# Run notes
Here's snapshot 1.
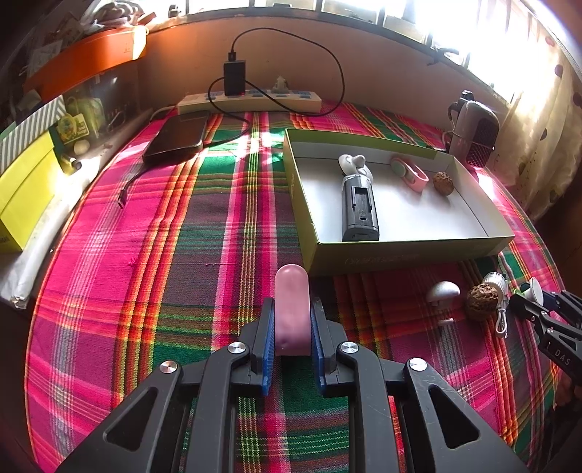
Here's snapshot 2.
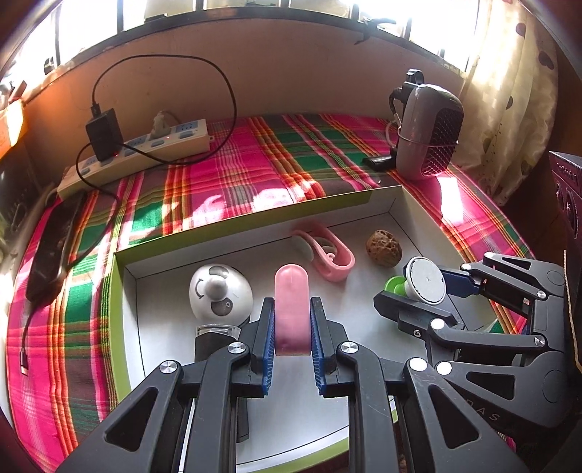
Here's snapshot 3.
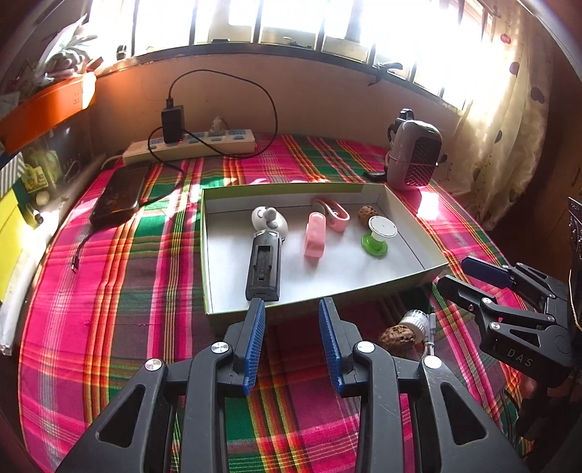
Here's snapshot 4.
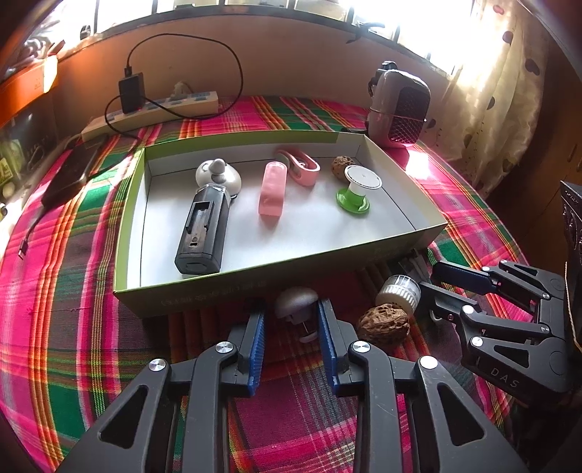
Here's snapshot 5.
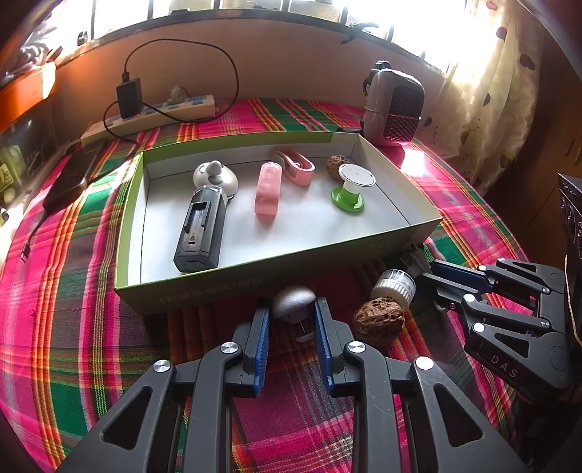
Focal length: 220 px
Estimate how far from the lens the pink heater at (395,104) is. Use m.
Around 0.253m.

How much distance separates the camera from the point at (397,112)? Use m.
The camera is 0.263m from the point at (397,112).

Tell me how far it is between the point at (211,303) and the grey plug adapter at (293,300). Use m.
The distance is about 0.053m.

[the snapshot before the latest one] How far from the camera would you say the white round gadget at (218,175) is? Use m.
I'd estimate 0.165m.

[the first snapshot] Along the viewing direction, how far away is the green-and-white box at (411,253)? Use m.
Estimated at 0.137m.

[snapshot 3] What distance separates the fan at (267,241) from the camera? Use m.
It's 0.201m away.

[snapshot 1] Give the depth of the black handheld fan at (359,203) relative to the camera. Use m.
Somewhere near 0.162m.

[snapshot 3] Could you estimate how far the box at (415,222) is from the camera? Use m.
Around 0.245m.

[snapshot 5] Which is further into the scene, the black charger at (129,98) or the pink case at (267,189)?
Farther: the black charger

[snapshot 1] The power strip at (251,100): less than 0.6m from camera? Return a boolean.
true

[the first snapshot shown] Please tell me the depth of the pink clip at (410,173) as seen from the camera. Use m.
Its depth is about 0.217m.

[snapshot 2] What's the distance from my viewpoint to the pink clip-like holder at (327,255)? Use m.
It's 0.152m away.

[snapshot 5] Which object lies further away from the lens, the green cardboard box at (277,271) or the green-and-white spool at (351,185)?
The green-and-white spool, it's more distant.

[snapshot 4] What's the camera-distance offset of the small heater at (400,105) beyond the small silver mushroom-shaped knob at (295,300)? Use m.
Close to 0.136m.

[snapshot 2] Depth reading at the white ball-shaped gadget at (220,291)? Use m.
The camera is 0.123m from the white ball-shaped gadget at (220,291).

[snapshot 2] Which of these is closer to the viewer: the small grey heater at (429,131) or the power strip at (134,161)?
The small grey heater, I think.

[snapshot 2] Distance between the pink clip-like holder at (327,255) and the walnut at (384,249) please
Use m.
Looks like 0.043m.

